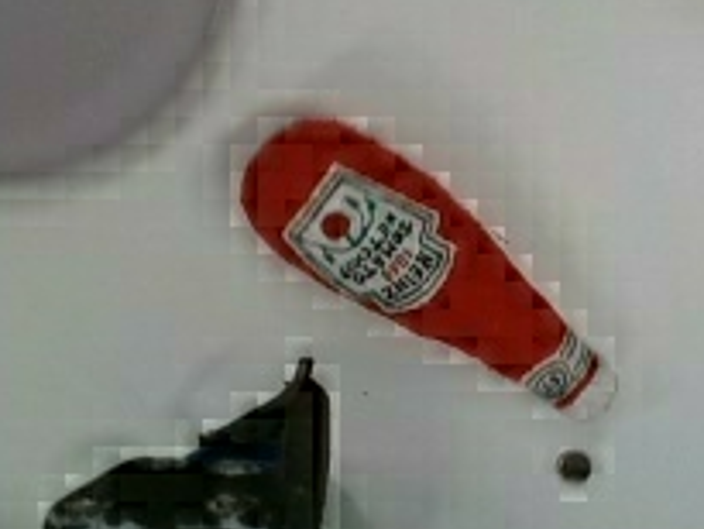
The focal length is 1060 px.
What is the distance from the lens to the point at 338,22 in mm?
523

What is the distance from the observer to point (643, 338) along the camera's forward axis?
20.25 inches

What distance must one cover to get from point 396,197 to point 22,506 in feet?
0.767

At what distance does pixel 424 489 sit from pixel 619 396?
0.104m

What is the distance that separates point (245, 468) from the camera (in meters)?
0.125

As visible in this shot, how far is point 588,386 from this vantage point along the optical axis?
1.673 ft

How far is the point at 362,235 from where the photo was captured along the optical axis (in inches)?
18.72

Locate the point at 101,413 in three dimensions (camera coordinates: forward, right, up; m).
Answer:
(0.519, -0.121, -0.072)

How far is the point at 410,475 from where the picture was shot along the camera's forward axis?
1.688 ft

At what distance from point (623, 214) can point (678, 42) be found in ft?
0.296

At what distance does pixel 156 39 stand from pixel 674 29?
0.253 metres

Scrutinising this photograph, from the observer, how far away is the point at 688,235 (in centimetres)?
51.6

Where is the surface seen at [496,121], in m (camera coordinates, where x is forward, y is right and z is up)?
(0.521, 0.071, 0.071)

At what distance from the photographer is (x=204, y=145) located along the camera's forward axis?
51.5cm

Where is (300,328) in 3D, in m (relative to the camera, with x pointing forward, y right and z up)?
(0.518, -0.025, -0.031)

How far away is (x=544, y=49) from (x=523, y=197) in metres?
0.075

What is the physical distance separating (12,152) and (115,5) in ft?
0.270

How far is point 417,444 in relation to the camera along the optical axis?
51.5 cm
